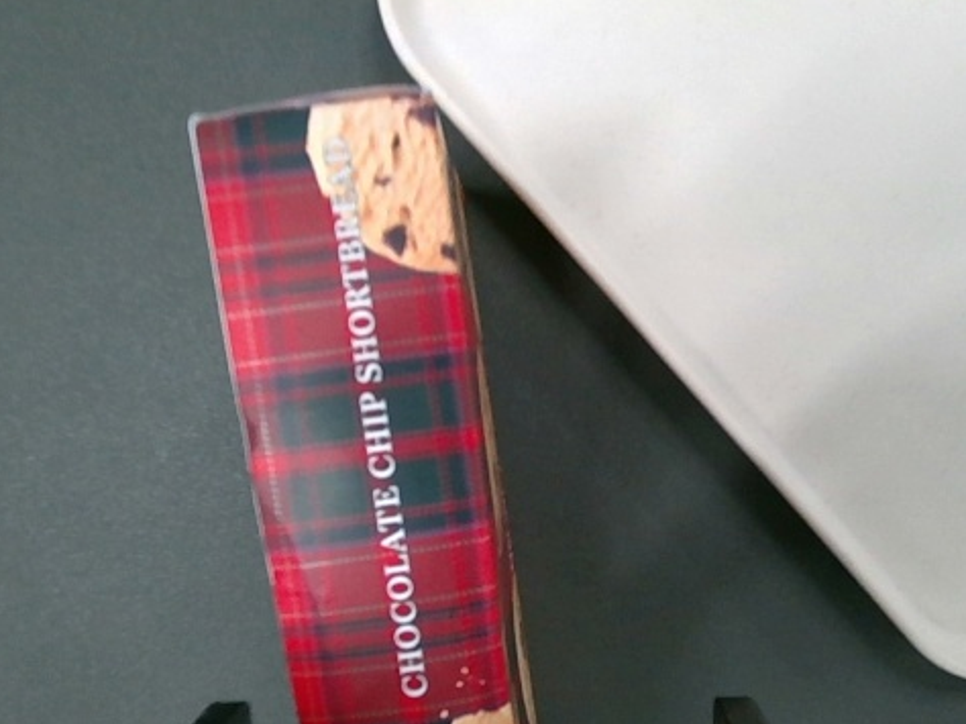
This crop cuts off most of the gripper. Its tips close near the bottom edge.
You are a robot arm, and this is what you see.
Along the tool's up/down axis, how far is the red cookie box at <384, 523> from the gripper's pointing line in mm? A rough figure will do. Spell it out. -> Up by forty-five millimetres
Q: lateral offset of the red cookie box at <384, 523> from the end effector's fingertips. In mm, please. A rough figure will do. Spell it out. -> Left by thirteen millimetres
